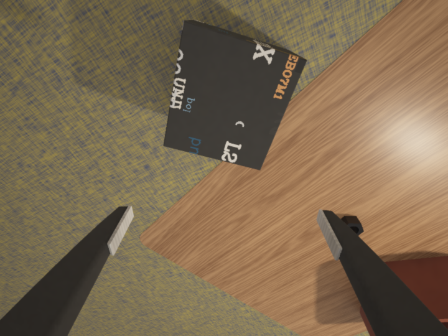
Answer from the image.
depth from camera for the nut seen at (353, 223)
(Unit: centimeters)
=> 29.2 cm, roughly.
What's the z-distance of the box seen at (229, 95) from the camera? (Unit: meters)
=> Somewhere near 0.167 m.
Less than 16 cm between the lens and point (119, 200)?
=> No
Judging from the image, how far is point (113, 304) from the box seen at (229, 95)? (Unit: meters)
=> Roughly 0.430 m in a straight line.
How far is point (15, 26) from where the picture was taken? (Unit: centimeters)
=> 20.0 cm from the camera.
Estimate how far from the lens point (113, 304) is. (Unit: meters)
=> Roughly 0.420 m from the viewpoint.
